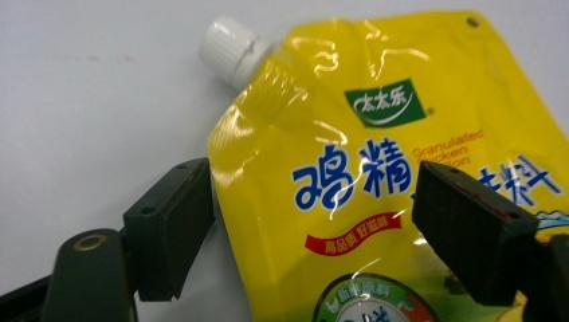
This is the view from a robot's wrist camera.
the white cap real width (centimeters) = 2.3
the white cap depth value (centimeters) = 10.5
